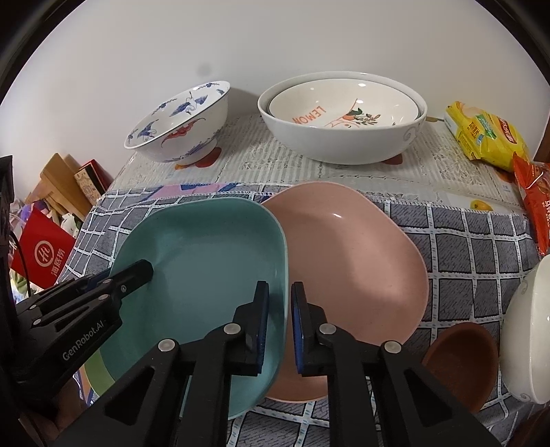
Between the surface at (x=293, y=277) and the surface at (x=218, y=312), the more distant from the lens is the surface at (x=293, y=277).
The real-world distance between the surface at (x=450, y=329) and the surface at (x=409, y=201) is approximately 11.8 cm.
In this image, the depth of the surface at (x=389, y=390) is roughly 4.2 cm.
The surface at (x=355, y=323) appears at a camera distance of 12.4 cm.
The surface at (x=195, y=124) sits 22.4 cm from the camera.
